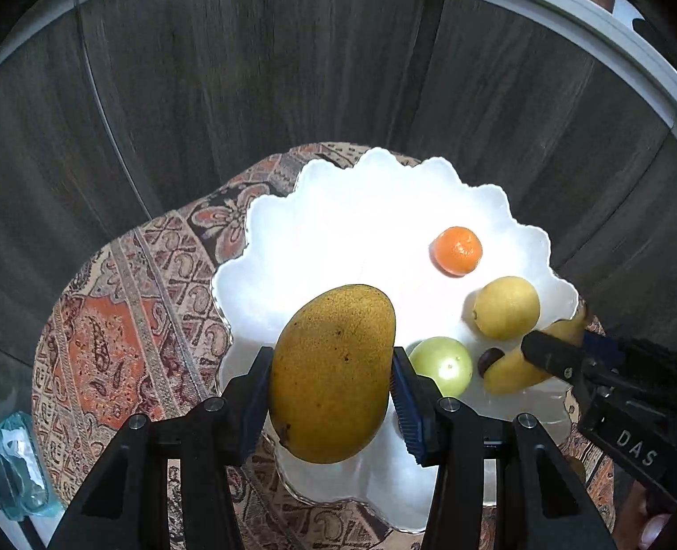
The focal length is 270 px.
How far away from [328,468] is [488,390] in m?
0.122

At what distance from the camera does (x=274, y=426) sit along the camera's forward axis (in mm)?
87

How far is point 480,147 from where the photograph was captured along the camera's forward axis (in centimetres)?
34.0

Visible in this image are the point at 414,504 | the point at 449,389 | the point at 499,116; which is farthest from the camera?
the point at 499,116

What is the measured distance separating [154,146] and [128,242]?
0.111m

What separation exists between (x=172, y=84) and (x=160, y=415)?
30.8cm

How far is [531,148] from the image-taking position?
27.1 cm

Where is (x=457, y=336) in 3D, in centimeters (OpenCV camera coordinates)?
(10.2, 5.1, 21.2)

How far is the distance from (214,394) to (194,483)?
5.79 inches

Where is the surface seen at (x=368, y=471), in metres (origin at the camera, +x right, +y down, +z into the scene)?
(0.019, 0.116, 0.130)

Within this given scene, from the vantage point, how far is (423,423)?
70mm

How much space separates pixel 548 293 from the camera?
0.639ft

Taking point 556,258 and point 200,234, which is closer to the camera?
point 200,234

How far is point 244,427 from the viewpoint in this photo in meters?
0.067

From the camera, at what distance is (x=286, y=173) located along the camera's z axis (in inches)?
11.77

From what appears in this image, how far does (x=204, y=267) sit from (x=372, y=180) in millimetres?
171

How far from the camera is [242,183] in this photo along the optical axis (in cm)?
28.3

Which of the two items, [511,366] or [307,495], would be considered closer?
[307,495]

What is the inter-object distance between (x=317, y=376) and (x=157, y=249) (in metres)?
0.233

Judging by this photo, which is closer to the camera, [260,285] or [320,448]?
[320,448]

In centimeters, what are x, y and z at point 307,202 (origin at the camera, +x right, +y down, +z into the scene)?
(-2.5, -5.7, 21.0)

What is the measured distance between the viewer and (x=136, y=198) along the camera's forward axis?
0.259 metres

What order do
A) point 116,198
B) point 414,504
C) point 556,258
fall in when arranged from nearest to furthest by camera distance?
point 414,504, point 116,198, point 556,258
